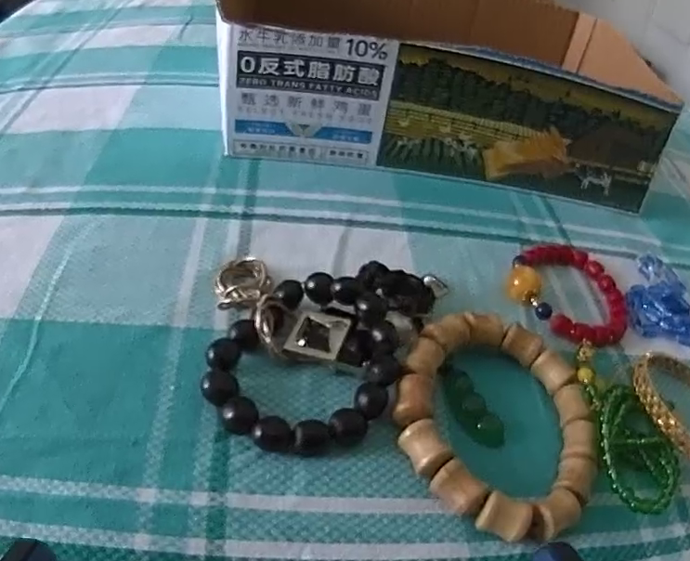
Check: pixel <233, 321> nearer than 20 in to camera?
Yes.
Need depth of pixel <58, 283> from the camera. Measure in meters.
0.223
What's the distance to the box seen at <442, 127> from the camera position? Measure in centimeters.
31.6
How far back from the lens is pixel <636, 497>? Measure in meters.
0.171
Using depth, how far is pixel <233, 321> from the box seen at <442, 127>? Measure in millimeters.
171
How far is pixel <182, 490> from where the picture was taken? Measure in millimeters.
161
